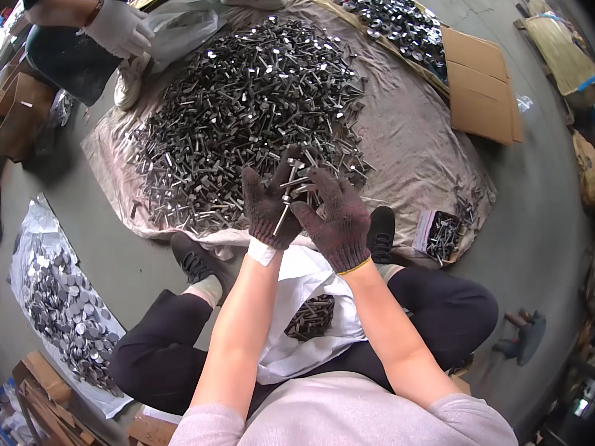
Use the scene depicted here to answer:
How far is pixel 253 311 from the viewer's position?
329 millimetres

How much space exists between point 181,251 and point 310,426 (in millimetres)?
543

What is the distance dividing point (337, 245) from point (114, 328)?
2.798 ft

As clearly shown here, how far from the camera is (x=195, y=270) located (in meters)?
0.575

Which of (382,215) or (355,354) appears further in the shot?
(382,215)

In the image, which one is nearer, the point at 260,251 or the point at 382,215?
the point at 260,251

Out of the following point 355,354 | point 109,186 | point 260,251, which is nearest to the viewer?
point 260,251

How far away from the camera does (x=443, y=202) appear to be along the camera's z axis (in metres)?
0.708

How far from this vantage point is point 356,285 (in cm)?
32.4

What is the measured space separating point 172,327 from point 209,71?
672mm

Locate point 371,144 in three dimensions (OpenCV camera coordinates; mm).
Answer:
(226, -237, 677)

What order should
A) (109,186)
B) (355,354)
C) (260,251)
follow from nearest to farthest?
(260,251) < (355,354) < (109,186)

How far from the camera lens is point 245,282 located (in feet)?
1.119

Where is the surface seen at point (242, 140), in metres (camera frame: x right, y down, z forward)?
(-0.137, -0.211, 0.576)

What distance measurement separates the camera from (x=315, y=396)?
243 mm

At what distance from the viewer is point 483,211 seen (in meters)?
0.733

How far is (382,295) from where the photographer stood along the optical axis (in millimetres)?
320

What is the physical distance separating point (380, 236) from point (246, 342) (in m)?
0.455

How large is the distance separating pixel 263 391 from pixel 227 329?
0.148 meters

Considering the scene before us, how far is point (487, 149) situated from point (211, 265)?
106.6cm

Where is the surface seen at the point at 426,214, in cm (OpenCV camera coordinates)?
(40.6, -2.6, 67.4)

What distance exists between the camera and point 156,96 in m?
0.618
